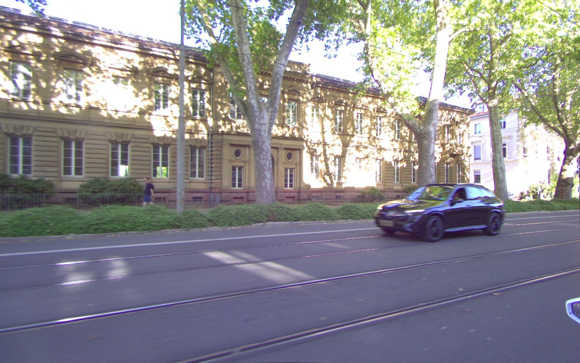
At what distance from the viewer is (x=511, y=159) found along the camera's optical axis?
4237cm

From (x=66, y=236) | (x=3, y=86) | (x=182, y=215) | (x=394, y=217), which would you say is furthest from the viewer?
(x=3, y=86)

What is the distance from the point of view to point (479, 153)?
153 feet

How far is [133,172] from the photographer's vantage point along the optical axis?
18.0 meters

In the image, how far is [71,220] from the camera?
913cm

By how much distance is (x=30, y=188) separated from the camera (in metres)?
15.6

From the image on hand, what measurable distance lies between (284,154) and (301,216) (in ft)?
41.5

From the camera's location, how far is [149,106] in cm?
2026

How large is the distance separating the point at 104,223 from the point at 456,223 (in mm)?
10872

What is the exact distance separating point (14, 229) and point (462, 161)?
39.1m

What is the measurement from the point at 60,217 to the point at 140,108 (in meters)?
13.0

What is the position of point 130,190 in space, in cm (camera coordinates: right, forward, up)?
(-933, 1711, -40)

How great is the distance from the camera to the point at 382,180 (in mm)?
30210

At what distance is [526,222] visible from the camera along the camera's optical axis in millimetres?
12074

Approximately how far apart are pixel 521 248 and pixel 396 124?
2673cm

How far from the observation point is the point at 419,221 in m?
8.79

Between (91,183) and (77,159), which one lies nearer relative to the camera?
(91,183)

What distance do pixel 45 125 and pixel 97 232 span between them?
13698 millimetres

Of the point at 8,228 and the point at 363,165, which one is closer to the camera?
the point at 8,228

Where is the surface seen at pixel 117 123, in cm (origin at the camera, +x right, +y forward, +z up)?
(-1138, 1943, 374)

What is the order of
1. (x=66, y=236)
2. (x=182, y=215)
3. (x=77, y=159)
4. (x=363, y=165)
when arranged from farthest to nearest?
(x=363, y=165)
(x=77, y=159)
(x=182, y=215)
(x=66, y=236)

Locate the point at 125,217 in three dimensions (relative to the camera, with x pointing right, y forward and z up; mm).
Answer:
(-5456, 9712, -1052)

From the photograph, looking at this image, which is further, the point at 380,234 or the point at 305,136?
the point at 305,136
